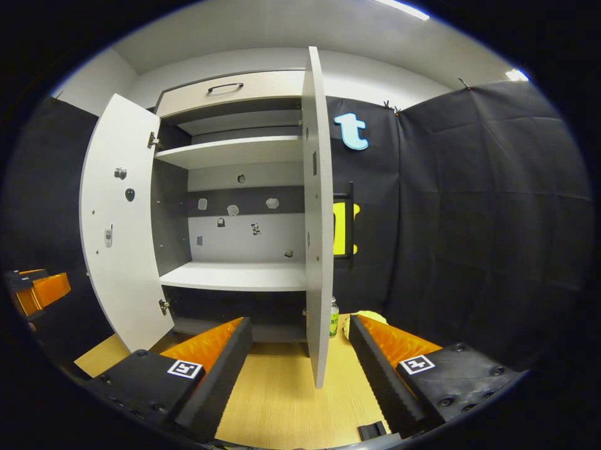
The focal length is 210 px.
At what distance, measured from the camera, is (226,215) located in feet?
2.472

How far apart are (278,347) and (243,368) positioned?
0.169m

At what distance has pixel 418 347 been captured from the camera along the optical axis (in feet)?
0.252

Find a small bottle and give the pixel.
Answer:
[334, 317]

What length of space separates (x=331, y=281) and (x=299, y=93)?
57.2 centimetres

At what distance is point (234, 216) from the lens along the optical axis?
75.6 centimetres

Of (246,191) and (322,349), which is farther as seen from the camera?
(246,191)

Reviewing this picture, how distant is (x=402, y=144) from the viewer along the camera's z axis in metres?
0.893

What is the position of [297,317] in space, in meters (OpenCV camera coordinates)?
(-0.011, 0.380, 0.657)

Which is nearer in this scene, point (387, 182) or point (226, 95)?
point (226, 95)

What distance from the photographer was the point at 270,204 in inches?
29.83

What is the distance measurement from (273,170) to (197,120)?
0.379 meters

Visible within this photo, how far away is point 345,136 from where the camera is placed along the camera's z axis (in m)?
0.850

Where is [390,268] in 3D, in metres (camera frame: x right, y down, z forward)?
(0.487, 0.262, 0.974)

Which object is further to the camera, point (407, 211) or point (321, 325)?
point (407, 211)

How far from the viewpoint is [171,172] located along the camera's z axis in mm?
600

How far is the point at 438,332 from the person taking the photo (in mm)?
663

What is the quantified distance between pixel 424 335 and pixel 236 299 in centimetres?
96.5
